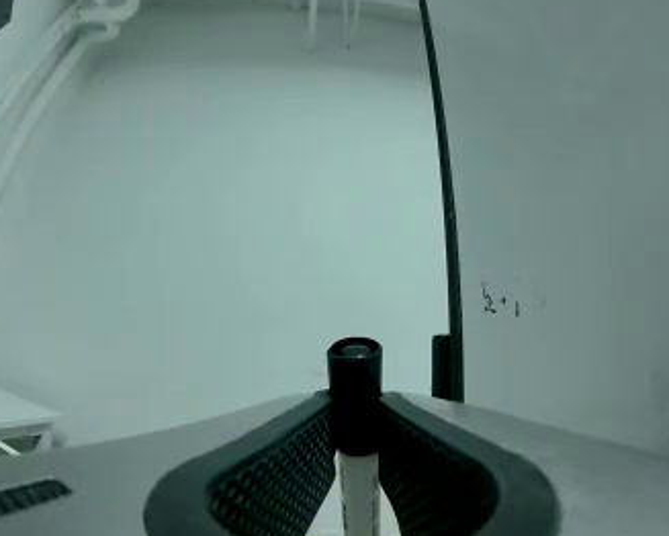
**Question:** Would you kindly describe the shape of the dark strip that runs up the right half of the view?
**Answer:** It is long, thin and slightly curved.

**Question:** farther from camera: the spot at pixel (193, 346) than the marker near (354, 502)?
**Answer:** yes

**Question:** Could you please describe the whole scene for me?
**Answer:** A robot gripper with two dark, textured fingers holds an upright marker with a dark cap and a pale barrel. Behind it is a pale surface, with a plain wall, a thin dark vertical strip and some white pipes at the upper left. The whole picture has a greenish-grey tint.

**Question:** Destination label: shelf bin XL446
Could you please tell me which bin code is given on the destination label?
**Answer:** Bin XL446

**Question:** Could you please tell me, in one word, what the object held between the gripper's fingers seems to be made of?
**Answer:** Plastic

